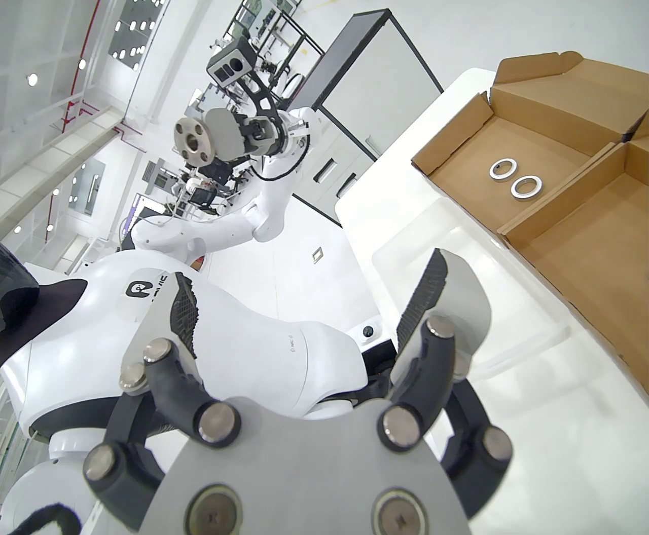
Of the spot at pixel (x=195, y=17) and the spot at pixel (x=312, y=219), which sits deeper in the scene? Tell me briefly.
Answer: The spot at pixel (x=195, y=17) is further.
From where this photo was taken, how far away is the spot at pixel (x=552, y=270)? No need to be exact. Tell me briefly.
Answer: Roughly 36 cm.
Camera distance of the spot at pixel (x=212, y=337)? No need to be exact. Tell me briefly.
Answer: The spot at pixel (x=212, y=337) sits about 41 cm away.
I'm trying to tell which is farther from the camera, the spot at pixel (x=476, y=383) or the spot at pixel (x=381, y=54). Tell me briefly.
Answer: Looks like the spot at pixel (x=381, y=54).
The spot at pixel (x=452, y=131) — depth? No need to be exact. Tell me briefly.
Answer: Its depth is about 57 cm.
